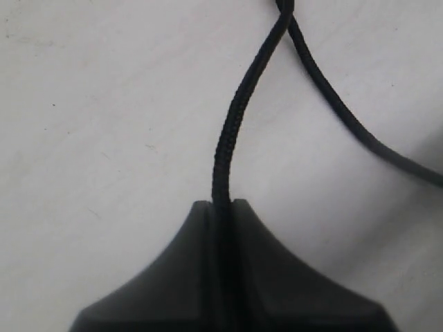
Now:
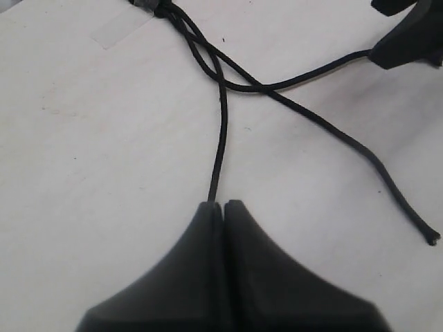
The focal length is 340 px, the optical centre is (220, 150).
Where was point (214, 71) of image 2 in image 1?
out of view
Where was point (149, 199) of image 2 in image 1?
[159, 160]
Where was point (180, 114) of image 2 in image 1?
[199, 34]
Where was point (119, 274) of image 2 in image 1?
[121, 269]
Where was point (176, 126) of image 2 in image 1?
[195, 52]
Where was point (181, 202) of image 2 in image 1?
[207, 164]
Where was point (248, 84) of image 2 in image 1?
out of view
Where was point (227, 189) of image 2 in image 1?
[274, 145]
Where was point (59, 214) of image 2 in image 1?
[34, 182]
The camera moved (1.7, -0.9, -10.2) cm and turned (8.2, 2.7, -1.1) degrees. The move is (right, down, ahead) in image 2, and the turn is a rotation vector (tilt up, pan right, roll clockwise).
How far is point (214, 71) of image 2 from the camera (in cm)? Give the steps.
Same point in image 1: out of view, so can't triangulate
Depth by eye ≈ 35.7 cm
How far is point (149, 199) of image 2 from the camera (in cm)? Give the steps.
Same point in image 1: (159, 160)
Lens distortion: small
With the camera's turn undone = (159, 160) rotated by (-8.2, -2.7, 1.1) degrees = (141, 208)
Shift in y = 208 - 199 = 9 px, too small to triangulate
Depth by eye ≈ 30.9 cm
